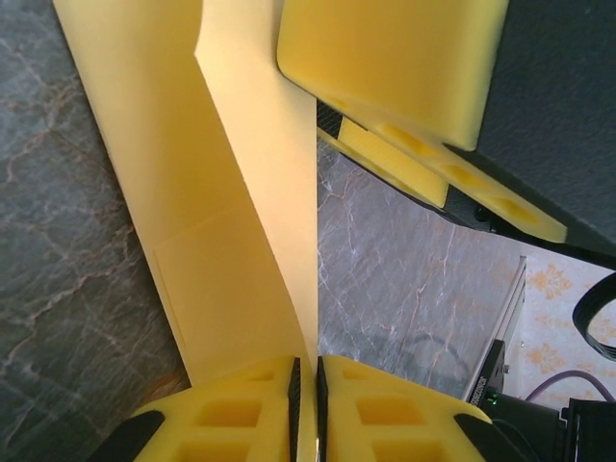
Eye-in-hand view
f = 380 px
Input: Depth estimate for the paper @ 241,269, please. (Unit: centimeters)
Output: 7.5 centimetres
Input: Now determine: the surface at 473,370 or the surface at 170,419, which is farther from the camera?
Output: the surface at 473,370
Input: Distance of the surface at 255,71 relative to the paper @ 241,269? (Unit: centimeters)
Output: 3.7 centimetres
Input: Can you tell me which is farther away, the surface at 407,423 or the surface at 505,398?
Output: the surface at 505,398
